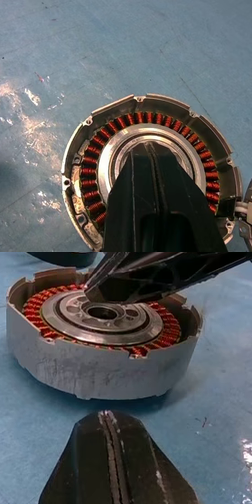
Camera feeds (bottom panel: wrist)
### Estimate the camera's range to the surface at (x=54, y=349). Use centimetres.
14.6

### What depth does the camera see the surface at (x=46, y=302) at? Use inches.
6.8

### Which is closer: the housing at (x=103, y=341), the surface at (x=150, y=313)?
housing at (x=103, y=341)

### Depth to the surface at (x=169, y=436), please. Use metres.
0.150

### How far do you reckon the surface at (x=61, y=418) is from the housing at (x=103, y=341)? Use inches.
1.5

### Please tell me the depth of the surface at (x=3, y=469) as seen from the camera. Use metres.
0.122

